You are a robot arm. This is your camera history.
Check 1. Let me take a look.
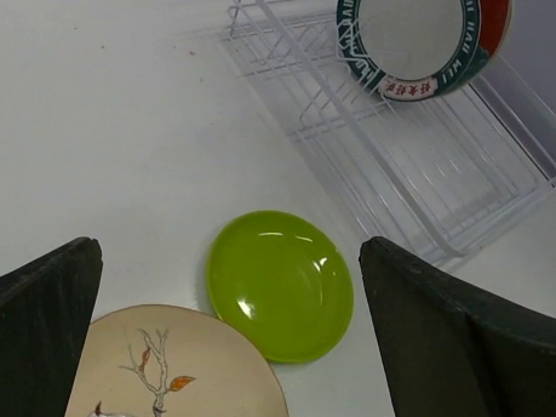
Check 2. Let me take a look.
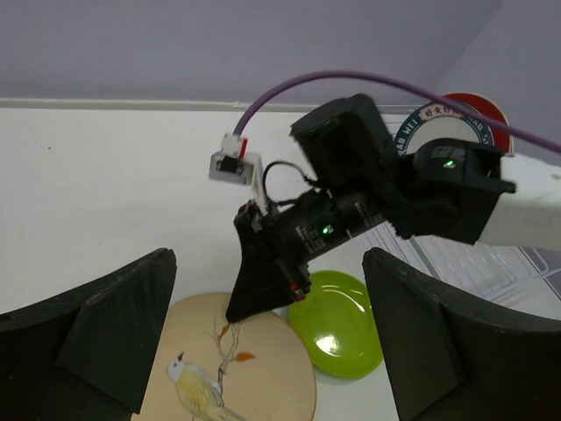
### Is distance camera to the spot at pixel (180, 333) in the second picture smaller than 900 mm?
yes

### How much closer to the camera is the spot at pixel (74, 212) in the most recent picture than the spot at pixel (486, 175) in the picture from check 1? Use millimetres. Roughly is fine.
233 mm

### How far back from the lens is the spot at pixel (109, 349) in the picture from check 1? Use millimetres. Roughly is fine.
around 368 mm

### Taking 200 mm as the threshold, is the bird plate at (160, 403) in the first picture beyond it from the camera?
yes

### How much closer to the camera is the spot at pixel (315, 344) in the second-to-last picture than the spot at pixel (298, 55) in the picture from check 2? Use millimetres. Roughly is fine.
239 mm

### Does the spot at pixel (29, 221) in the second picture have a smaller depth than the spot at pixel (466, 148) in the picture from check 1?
yes

